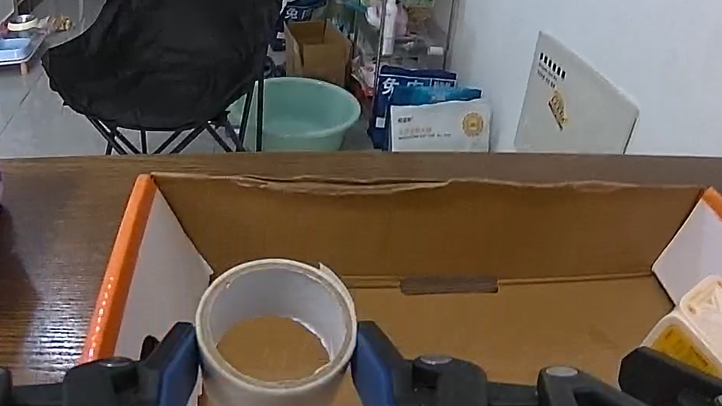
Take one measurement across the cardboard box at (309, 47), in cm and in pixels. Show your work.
True size ~ 24.2 cm
Edges: (285, 43), (350, 56)
Size in pixels = sqrt((350 - 285)**2 + (56 - 43)**2) = 66 px
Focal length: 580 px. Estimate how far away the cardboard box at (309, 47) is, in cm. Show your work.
Distance from the camera = focal length * true size / size in pixels = 580 * 24.2 / 66 = 212.7 cm
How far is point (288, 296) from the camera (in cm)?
16.2
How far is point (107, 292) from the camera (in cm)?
20.1
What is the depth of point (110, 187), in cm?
38.4
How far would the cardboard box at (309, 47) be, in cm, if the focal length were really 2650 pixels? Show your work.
Distance from the camera = focal length * true size / size in pixels = 2650 * 24.2 / 66 = 971.7 cm
